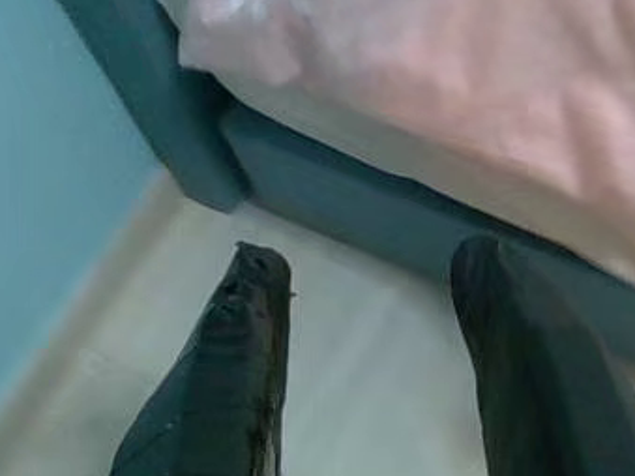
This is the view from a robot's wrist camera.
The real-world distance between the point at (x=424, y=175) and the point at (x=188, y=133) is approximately 11.7 in.
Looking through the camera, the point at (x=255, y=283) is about 3.7 in away.
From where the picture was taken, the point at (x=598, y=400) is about 2.9 in away.
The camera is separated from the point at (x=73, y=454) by 34.9 in.
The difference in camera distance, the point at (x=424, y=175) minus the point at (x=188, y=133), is -7.4 in.
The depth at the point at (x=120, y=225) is 34.0 in.
